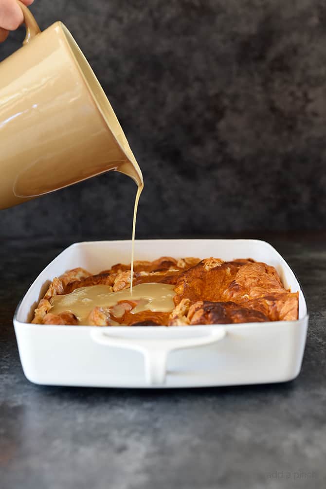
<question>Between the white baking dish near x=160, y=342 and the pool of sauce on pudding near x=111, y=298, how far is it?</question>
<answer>Around 16.6 cm, point to point.</answer>
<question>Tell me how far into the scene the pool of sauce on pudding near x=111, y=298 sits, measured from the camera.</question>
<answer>About 80.9 cm from the camera.</answer>
